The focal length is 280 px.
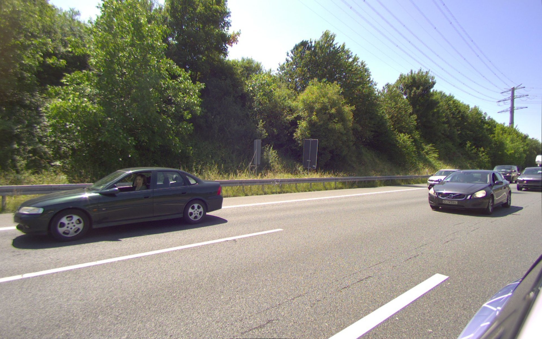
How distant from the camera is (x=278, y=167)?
21.5 metres

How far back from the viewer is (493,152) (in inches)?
2487

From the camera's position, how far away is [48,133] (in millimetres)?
11698

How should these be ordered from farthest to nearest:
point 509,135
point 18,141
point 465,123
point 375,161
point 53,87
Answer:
point 509,135 → point 465,123 → point 375,161 → point 53,87 → point 18,141

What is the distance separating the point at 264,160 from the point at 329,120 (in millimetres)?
7058

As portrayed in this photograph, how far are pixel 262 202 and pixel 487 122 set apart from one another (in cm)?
6950

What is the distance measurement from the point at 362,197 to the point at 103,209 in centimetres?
1130

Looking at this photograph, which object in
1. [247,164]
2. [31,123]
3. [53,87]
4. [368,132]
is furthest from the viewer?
[368,132]

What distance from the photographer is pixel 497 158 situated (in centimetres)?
6297

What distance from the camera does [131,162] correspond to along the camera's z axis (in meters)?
15.2

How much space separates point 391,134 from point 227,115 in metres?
23.2

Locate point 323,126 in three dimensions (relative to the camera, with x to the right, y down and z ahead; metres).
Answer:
(4.68, -3.18, 23.18)

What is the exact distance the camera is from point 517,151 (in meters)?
66.9

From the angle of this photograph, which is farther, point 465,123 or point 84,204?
point 465,123

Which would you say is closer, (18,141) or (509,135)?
(18,141)

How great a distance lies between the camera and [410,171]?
108 feet

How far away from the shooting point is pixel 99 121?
12878mm

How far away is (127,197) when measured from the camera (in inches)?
240

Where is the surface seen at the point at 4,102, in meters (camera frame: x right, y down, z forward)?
(-13.70, -3.18, 14.60)

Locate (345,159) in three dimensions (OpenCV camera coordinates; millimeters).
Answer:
(7336, -589, 26315)

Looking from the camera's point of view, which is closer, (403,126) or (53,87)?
(53,87)

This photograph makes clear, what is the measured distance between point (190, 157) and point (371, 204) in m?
11.3

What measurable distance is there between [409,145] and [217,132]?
24582mm
